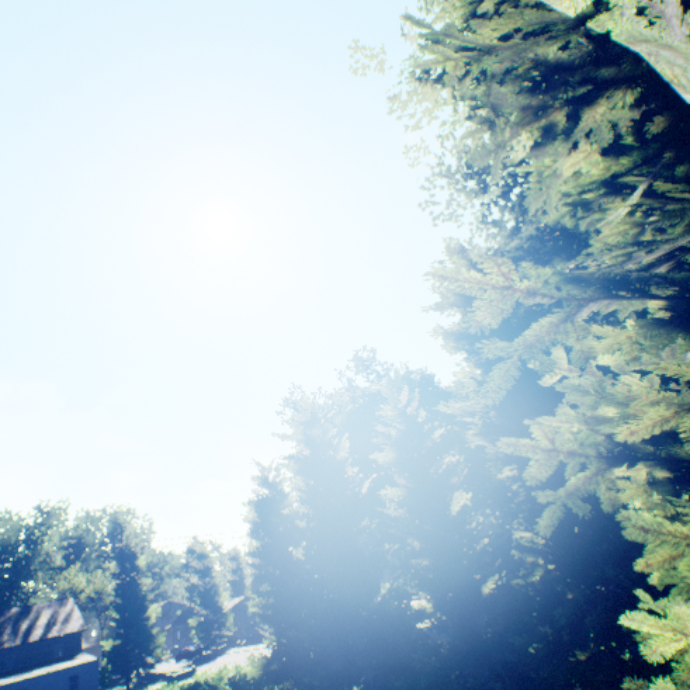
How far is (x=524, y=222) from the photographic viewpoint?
913 inches

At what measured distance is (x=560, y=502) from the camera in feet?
19.1

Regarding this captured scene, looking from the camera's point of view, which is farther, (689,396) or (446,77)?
(446,77)

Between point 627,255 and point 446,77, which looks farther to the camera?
point 627,255

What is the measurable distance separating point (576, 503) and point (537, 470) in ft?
2.01

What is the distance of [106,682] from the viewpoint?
1997 inches

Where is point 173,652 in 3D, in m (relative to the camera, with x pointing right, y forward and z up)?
(-28.69, 69.71, -51.56)

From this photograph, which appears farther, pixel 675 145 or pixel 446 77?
pixel 446 77

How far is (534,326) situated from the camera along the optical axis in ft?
13.8

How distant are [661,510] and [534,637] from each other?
1051 cm

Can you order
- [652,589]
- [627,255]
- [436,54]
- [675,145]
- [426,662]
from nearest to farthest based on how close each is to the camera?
1. [675,145]
2. [436,54]
3. [627,255]
4. [652,589]
5. [426,662]

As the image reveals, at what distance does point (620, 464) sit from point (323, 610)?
648 inches

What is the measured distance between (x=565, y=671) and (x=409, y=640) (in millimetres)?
5435

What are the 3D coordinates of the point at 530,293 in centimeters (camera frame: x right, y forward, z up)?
(170, 432, 46)

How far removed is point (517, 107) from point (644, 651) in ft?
20.0

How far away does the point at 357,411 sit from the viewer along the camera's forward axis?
3919cm

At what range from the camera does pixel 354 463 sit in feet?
127

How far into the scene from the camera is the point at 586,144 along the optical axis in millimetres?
7263

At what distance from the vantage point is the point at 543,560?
47.1ft

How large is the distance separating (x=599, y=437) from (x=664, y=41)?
4957 mm

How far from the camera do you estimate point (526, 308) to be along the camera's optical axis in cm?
1742

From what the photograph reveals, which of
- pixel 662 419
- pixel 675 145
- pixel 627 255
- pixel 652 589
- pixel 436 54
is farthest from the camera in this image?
pixel 652 589

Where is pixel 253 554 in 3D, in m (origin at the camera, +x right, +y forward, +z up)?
(-4.76, 22.25, -10.91)
